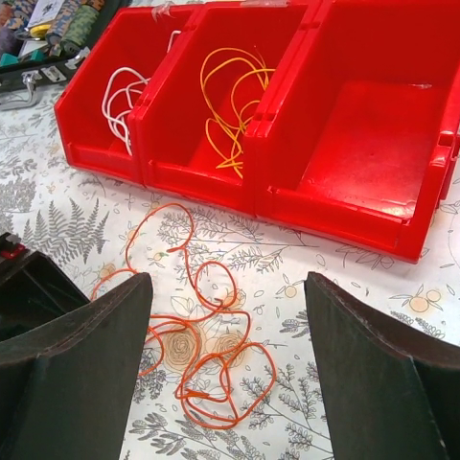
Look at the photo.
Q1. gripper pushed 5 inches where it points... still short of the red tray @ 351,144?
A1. yep

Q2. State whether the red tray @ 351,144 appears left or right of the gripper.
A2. right

